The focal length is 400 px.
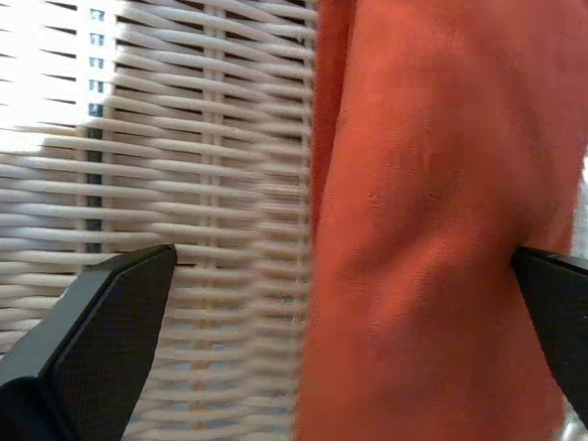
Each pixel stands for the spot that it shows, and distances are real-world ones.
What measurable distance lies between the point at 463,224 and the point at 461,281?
0.016 m

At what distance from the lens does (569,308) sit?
84mm

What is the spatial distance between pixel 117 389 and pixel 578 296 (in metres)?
0.097

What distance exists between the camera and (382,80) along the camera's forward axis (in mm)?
99

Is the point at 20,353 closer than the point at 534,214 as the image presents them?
Yes

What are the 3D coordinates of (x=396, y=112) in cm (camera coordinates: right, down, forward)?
(2.6, -2.7, 9.8)

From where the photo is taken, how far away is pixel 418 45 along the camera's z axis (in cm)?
10.0

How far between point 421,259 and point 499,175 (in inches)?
1.27

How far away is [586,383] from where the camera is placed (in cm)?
8.0

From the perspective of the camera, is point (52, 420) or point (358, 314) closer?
point (52, 420)

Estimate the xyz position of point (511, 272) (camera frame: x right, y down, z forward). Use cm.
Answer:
(6.3, 1.5, 11.3)

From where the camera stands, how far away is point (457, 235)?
0.104 meters

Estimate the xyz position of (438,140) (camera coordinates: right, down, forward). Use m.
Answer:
(0.037, -0.020, 0.099)

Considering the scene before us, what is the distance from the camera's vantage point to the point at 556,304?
8.9 centimetres

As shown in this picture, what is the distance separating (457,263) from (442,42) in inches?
2.27

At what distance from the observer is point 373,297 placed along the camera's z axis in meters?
0.102

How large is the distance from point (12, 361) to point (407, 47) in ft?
0.346

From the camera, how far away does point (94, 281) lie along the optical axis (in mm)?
81

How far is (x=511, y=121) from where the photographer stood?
4.24 inches

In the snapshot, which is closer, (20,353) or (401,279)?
(20,353)
